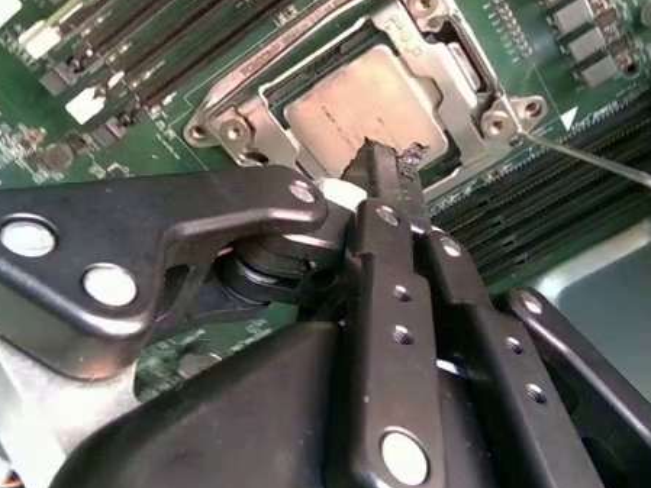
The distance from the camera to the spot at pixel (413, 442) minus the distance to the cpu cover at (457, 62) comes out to -10 cm.
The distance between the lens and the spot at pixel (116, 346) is 7 cm.
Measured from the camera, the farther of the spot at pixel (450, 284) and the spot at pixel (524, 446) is the spot at pixel (450, 284).
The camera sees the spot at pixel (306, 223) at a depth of 11 cm.
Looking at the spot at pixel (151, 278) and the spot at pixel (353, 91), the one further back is the spot at pixel (353, 91).
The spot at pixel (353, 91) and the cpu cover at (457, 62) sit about 3 cm from each other.
